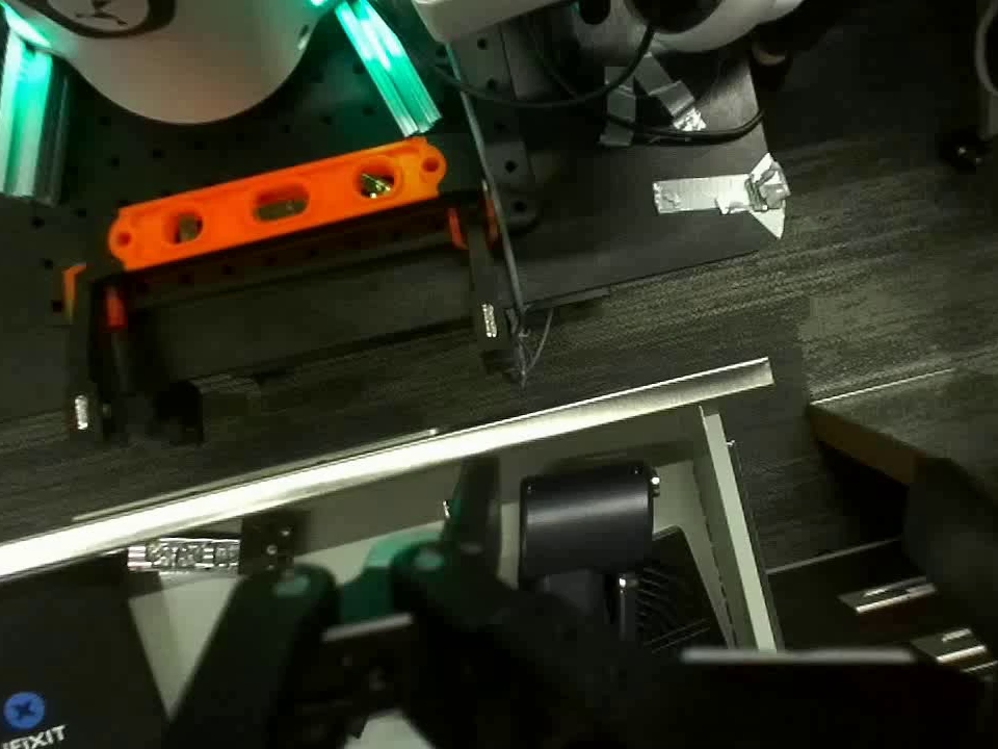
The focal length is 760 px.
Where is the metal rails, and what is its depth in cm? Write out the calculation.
Position in the image: (24, 126)
Endpoints: (22, 199), (41, 51)
Span in the image = sqrt((41 - 22)**2 + (199 - 51)**2) = 149 px
Physical span ~ 8.4 cm
Distance from the camera = focal length * physical span / span in the image = 760 * 8.4 / 149 = 42.8 cm
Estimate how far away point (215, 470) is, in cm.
127.7
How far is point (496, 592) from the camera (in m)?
0.105
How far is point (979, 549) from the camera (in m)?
0.134
